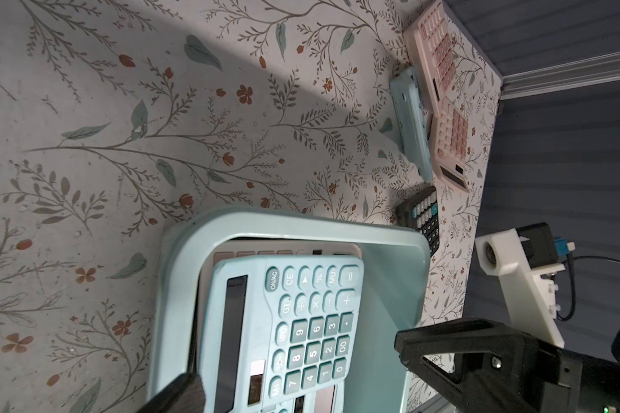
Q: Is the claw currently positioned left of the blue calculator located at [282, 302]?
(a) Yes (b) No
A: b
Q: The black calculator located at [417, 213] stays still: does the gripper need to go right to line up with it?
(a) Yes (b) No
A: a
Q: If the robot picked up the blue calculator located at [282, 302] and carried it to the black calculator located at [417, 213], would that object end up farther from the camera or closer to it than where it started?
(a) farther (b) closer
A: a
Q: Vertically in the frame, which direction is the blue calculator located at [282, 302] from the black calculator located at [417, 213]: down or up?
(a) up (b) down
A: b
